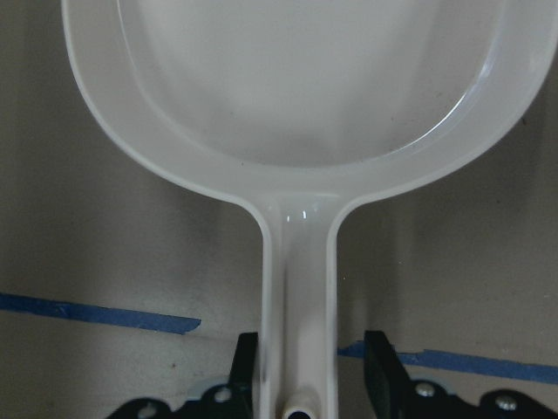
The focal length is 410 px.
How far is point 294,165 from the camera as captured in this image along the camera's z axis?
0.725ft

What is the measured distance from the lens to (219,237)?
231mm

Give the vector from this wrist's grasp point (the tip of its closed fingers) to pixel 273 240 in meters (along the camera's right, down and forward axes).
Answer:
(-0.015, -0.045, 0.003)

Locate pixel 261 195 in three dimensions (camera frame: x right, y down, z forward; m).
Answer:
(-0.008, -0.006, 0.171)

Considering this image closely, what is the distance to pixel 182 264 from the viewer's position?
233 mm

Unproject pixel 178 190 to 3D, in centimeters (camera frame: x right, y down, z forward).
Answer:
(-5.8, -1.1, 23.1)

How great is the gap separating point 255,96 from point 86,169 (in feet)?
0.35

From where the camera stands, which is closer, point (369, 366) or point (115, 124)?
point (369, 366)

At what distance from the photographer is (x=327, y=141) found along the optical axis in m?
0.22

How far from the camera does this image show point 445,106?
21.2 centimetres

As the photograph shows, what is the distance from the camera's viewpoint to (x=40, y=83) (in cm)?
23.4

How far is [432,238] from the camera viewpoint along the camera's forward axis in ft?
0.73

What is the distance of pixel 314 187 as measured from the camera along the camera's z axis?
0.18 m

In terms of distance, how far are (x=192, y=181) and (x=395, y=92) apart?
12.0 cm

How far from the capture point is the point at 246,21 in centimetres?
21.9

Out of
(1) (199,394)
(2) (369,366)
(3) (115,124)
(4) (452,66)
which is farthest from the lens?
(1) (199,394)

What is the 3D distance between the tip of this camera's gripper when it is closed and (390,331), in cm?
8.3

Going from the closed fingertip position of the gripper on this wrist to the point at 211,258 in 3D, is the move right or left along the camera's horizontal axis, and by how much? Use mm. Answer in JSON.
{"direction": "left", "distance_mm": 51}

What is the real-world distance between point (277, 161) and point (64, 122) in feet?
0.41

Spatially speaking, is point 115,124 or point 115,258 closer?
point 115,124

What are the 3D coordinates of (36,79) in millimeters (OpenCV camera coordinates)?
(-142, -75, 234)

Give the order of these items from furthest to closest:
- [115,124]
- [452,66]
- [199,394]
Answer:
[199,394] → [452,66] → [115,124]

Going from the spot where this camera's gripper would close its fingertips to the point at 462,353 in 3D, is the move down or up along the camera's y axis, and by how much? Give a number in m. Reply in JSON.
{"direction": "down", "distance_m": 0.022}

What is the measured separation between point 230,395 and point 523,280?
7.17 inches

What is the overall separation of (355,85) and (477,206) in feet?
0.30

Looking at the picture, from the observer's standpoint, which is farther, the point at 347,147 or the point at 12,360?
the point at 12,360

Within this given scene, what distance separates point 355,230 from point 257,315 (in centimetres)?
7.4
